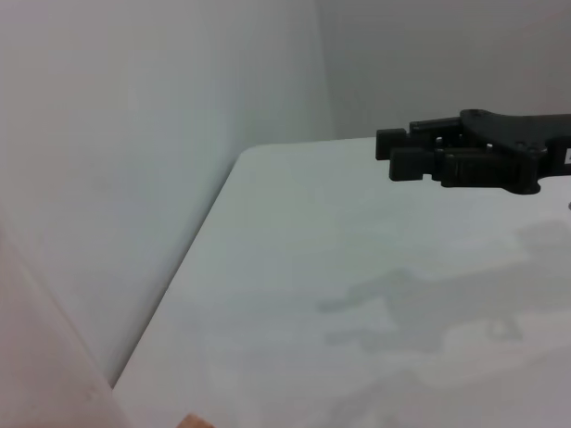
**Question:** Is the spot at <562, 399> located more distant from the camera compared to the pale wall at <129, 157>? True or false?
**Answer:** False.

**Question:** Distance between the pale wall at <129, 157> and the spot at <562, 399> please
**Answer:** I get 0.359 meters.

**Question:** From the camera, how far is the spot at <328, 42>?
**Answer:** It's 1.016 meters away.

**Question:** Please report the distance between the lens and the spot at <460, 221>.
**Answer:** Close to 0.504 meters.

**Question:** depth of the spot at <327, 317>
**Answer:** The spot at <327, 317> sits about 0.438 meters away.

